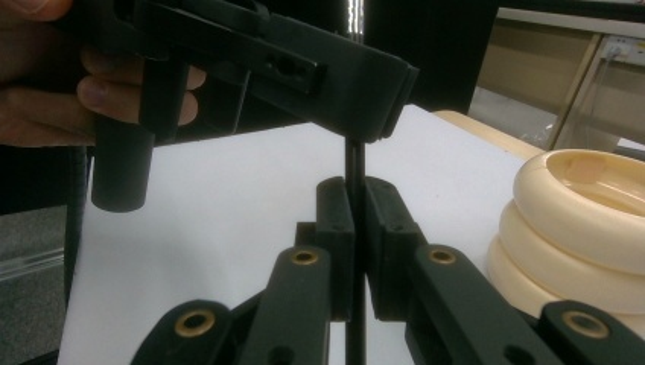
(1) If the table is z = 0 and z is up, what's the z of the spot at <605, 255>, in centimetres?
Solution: 7.7 centimetres.
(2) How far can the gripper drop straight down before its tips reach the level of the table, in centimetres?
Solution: 13.4 centimetres.
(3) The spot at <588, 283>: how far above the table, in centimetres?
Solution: 5.5 centimetres.
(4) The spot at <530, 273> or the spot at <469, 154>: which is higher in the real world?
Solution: The spot at <530, 273>.
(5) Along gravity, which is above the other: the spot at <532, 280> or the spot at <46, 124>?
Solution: The spot at <46, 124>.
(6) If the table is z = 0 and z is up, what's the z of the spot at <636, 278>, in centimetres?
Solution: 6.5 centimetres.
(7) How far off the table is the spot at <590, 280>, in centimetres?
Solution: 5.7 centimetres.
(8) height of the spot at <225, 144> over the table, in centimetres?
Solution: 0.0 centimetres.
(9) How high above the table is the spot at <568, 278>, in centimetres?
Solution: 5.3 centimetres.
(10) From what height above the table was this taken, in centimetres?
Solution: 20.1 centimetres.
